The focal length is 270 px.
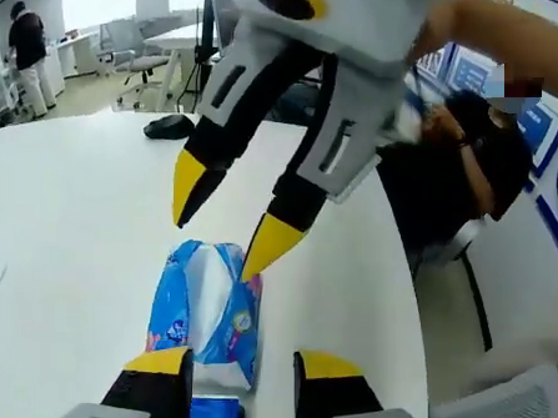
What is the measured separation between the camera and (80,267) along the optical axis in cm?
24.6

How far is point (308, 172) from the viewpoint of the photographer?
0.12 m

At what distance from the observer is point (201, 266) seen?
0.728 ft

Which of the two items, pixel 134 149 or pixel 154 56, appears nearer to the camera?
pixel 134 149

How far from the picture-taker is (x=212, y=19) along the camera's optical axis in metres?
0.54

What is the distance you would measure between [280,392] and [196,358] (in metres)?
0.09

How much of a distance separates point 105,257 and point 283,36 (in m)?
0.30

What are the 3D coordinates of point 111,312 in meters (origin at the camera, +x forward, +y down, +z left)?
(0.221, 0.108, 0.174)

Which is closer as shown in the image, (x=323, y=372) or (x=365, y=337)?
(x=323, y=372)

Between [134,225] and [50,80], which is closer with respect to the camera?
[134,225]

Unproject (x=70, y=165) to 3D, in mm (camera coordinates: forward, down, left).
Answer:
(373, -92, 383)

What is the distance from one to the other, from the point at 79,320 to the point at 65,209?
194 millimetres

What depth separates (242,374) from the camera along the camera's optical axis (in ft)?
0.61

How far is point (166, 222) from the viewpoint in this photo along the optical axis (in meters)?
0.32

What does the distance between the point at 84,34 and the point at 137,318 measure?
15.077ft

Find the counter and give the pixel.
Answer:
(58,266)

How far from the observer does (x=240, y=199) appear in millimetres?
372

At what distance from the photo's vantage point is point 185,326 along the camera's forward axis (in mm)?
183
